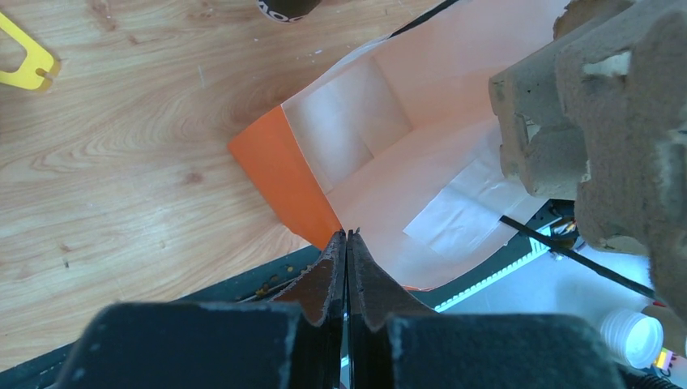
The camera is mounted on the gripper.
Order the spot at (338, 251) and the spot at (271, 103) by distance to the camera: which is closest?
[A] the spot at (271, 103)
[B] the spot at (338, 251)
[B] the spot at (338, 251)
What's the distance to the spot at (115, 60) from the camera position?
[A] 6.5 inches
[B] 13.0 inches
[B] 13.0 inches
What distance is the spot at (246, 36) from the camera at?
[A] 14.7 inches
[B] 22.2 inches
[A] 14.7 inches
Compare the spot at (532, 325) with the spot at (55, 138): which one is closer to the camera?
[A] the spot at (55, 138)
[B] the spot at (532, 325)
[B] the spot at (532, 325)
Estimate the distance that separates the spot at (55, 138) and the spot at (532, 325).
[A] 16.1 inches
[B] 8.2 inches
[A] 16.1 inches
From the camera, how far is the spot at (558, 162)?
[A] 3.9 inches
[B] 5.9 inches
[B] 5.9 inches
